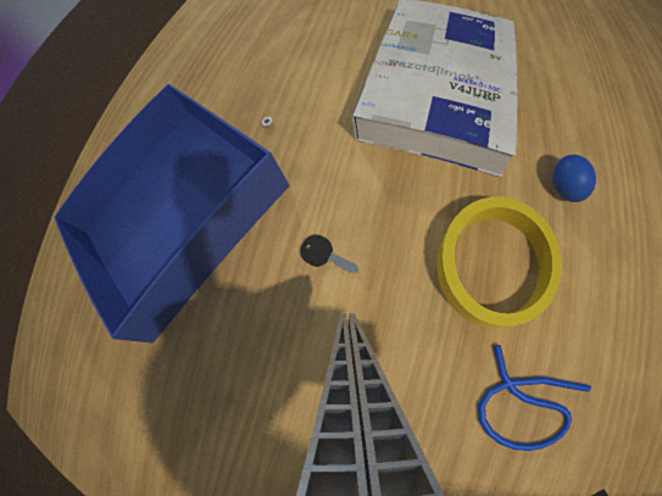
### Could you tell me how far apart the book at [443, 87] and the nut at [268, 124] really are? In centimeters, please. Digits only.
16.2

### How far away from the viewer does the ball at [574, 178] sit? In centimeters, please. Digits only.
19.8

### Find the distance between the bin at [162, 211] and the camera. In centimeters, please. Digits only.
28.1

### Can you tell how far the key at [323, 254] is from the camera? In centimeters, please. Digits only.
24.5

### Judging from the image, how far is the key at [323, 254] from the ball at [574, 178]? In centimeters, please. Digits only.
20.7

### Of the two, the nut at [268, 124] and the book at [443, 87], which is closest to the camera?
book

